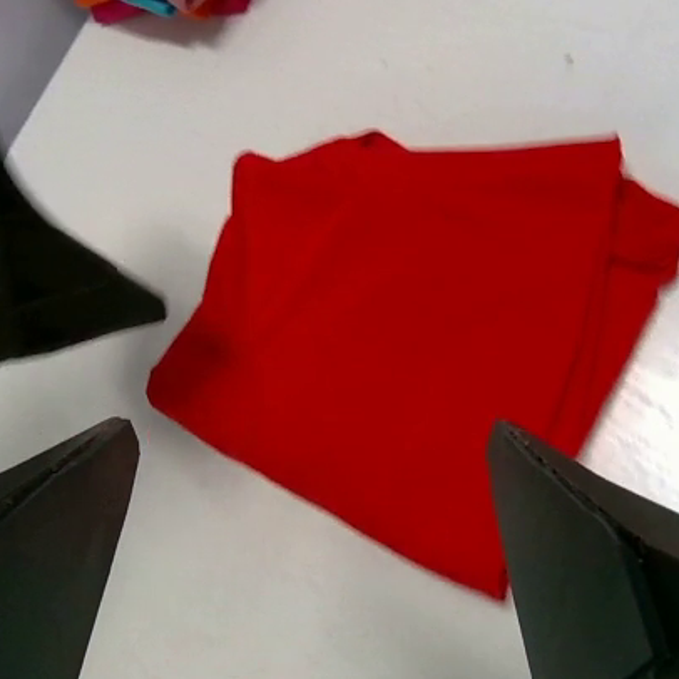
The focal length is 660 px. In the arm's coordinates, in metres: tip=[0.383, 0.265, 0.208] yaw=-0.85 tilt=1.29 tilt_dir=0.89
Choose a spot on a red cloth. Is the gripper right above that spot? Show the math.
Red cloth: pixel (402, 300)
Spot straight below the gripper: (531, 526)
Offset right in the image ≈ -0.056 m
Offset up in the image ≈ 0.122 m
Image right, in the arm's axes = (cos(yaw), sin(yaw)) = (cos(-0.85), sin(-0.85)) = (0.660, -0.751)
Image up, in the arm's axes = (-sin(yaw), cos(yaw)) = (0.751, 0.660)
Move = offset right · image right + offset up · image up = -0.056 · (0.660, -0.751) + 0.122 · (0.751, 0.660) = (0.055, 0.123) m
Goal = tip + move = (0.383, 0.265) + (0.055, 0.123) = (0.438, 0.388) m
Length of the move = √(0.055² + 0.123²) = 0.135 m
Lined up (within 0.02 m)? 0.135 ≥ 0.02, so no
